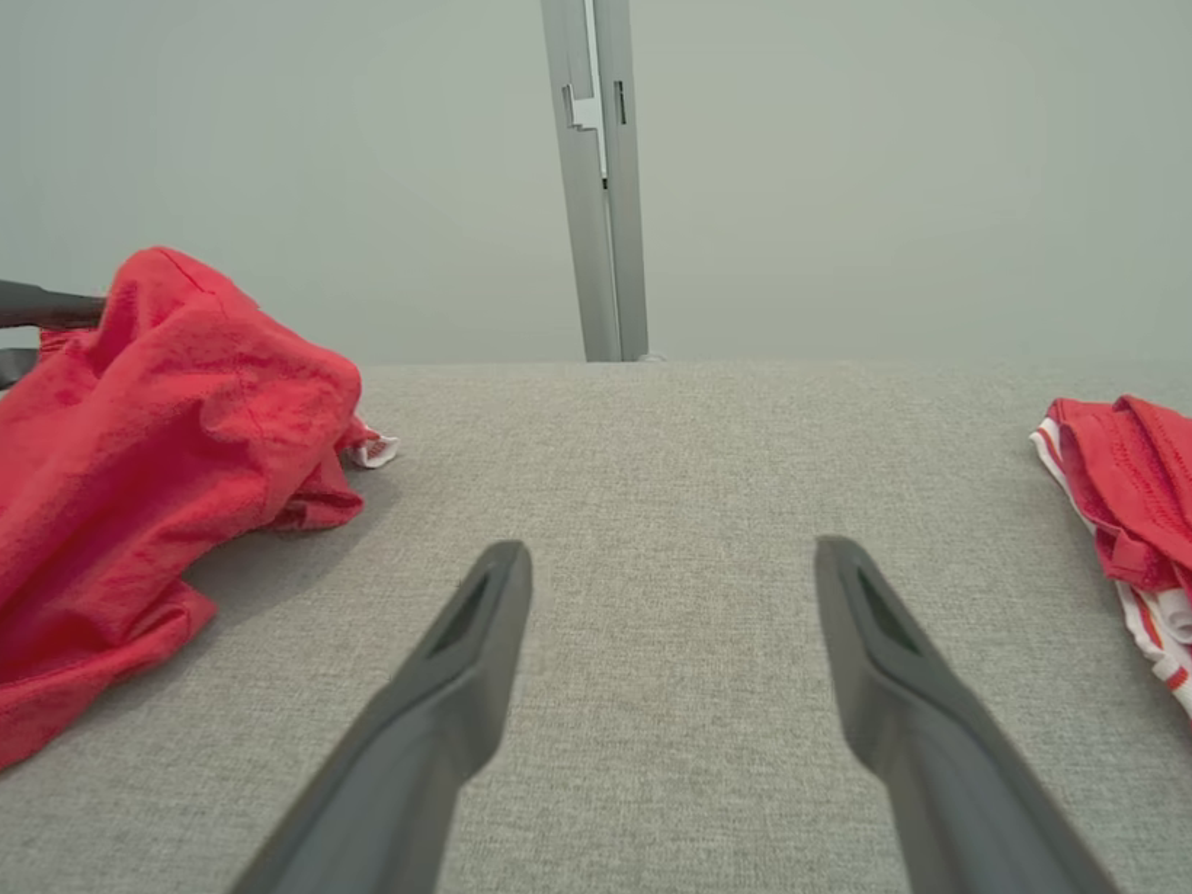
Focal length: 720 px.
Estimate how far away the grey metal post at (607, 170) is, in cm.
69.1
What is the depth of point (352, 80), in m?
0.67
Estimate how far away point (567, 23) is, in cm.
62.3
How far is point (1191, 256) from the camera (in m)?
0.66
